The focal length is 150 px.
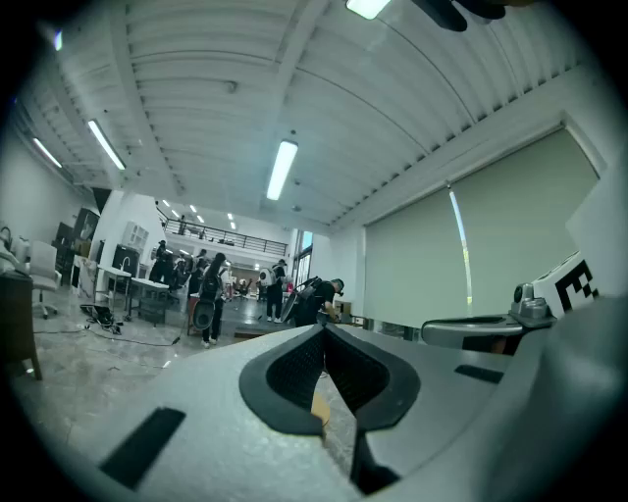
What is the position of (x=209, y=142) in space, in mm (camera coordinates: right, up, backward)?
(-1516, 1512, -1501)

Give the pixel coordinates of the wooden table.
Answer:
(320, 408)

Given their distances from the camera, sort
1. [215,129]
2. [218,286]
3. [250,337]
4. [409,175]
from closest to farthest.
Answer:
1. [215,129]
2. [409,175]
3. [218,286]
4. [250,337]

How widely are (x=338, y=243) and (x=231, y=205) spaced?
2.590 meters

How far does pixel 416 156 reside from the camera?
154.7 cm

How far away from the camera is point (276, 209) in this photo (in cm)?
327.1

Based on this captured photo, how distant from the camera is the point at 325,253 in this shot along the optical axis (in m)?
3.948

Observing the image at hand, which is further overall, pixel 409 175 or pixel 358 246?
pixel 358 246

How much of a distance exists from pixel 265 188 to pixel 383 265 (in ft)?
8.227

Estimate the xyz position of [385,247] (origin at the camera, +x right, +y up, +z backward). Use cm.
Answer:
(112.5, 7.3, -243.0)

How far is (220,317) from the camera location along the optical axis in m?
2.112

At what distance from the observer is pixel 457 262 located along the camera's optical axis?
4.432 feet

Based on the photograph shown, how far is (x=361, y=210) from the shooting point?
271.3cm

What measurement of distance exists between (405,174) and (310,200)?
5.770 feet

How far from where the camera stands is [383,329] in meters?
2.474

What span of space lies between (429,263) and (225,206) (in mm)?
3905

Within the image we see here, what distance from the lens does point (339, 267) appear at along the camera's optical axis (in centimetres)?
324.3

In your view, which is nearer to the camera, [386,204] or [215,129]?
[215,129]
